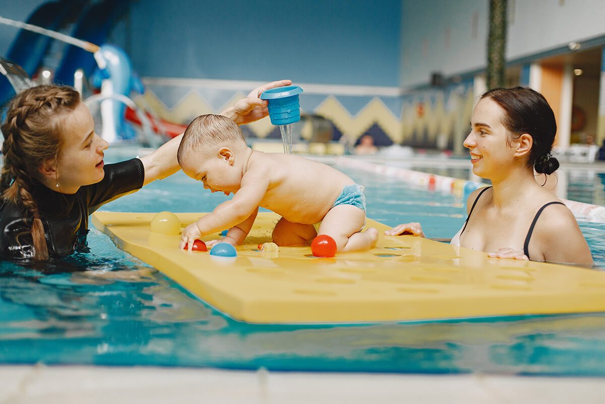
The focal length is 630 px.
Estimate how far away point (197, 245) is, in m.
2.410
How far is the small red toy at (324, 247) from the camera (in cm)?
242.0
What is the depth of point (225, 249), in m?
2.248
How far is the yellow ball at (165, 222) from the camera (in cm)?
299.2
